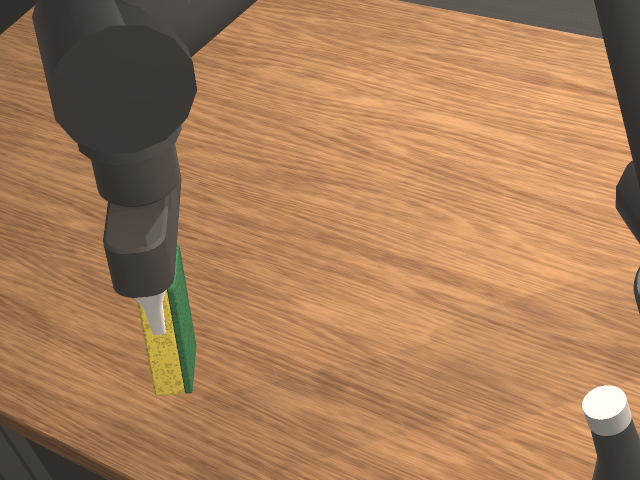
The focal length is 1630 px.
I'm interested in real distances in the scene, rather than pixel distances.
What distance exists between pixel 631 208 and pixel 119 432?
0.538 meters

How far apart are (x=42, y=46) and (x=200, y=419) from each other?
1.711 feet

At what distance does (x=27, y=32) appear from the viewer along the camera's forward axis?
2.226m

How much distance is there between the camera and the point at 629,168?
140.1 centimetres

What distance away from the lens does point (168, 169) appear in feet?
3.931

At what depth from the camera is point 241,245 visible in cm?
172.8

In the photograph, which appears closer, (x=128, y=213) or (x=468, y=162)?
(x=128, y=213)

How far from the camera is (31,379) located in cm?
167.7

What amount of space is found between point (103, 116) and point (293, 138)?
0.733 meters

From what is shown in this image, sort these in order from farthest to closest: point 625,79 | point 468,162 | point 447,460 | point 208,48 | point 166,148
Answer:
point 208,48 → point 468,162 → point 447,460 → point 625,79 → point 166,148

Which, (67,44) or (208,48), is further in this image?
(208,48)

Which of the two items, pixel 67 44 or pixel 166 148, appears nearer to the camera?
pixel 67 44

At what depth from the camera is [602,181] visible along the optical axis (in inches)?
63.67

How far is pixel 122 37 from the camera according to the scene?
108.8 cm

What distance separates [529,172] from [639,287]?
25.6cm

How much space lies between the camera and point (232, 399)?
61.34 inches

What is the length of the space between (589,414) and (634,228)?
0.340 metres

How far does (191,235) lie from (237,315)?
15.8cm

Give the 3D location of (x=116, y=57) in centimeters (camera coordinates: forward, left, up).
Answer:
(109.5, 13.6, 12.2)

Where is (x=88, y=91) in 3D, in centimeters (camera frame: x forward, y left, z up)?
(110.5, 15.7, 10.0)

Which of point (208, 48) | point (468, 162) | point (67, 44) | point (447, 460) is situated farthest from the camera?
point (208, 48)

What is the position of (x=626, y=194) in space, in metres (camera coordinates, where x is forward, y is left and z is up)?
(1.400, -0.263, 0.039)

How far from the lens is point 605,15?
4.043 feet
